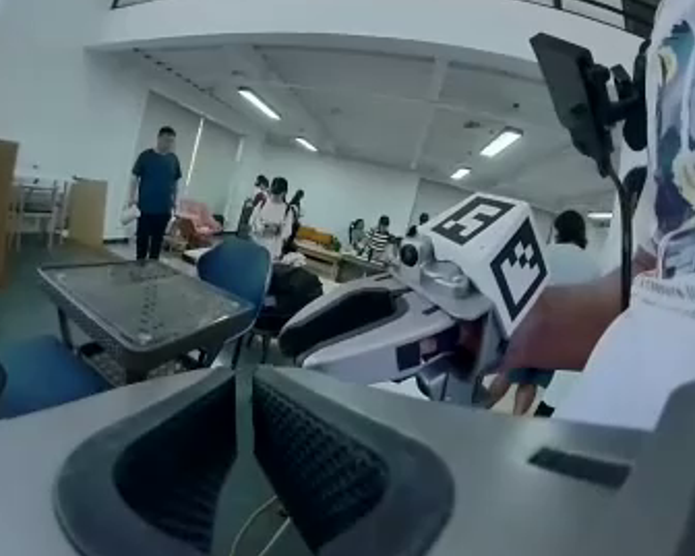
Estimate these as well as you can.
Q1. What distance separates the point at x=216, y=149 from the camera, in feet? Tell me briefly.
A1. Depth: 17.9 feet.

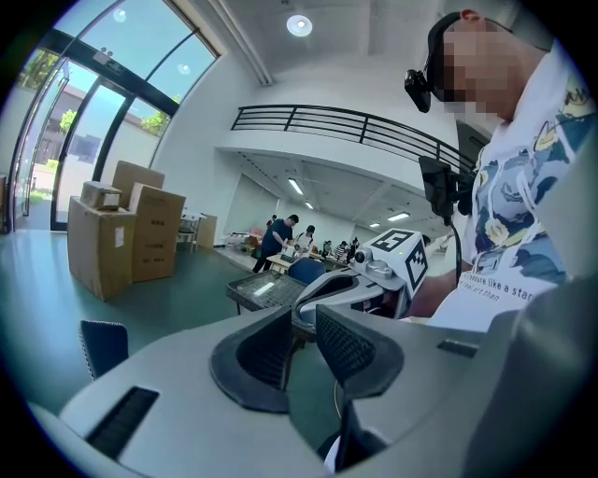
Q2. What distance separates the point at x=189, y=142 from the camera, in feet? Tell me briefly.
A2. Depth: 7.4 feet.

